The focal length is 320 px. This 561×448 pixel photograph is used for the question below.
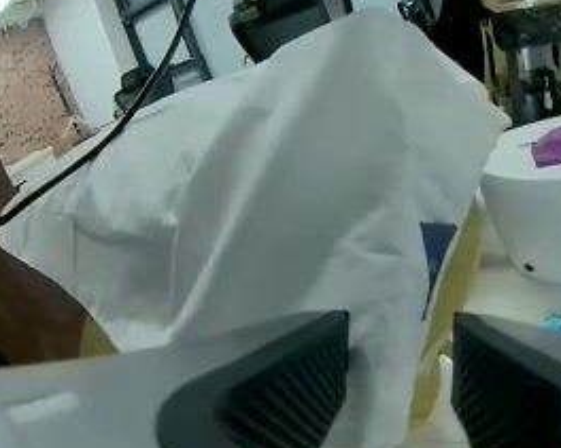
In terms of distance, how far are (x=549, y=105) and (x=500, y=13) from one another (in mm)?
498

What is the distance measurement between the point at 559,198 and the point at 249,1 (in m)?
0.968

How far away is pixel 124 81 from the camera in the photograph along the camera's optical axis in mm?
2664

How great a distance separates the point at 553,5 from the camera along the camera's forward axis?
63.1cm

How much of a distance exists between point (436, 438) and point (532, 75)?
1333 millimetres

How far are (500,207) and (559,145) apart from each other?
0.830ft

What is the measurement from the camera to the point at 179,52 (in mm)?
3478

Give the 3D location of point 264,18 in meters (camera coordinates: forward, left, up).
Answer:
(0.798, 0.077, 0.552)

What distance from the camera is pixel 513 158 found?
0.725 meters

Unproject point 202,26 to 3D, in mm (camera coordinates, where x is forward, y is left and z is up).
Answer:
(3183, 953, 2024)

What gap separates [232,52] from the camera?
3.193m

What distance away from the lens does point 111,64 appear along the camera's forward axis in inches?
143.98

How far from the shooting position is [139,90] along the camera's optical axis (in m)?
2.680

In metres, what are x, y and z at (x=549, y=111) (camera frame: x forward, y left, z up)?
(0.957, -1.092, 0.447)

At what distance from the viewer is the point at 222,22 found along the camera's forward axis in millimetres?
3041

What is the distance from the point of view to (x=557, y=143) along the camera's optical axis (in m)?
0.620
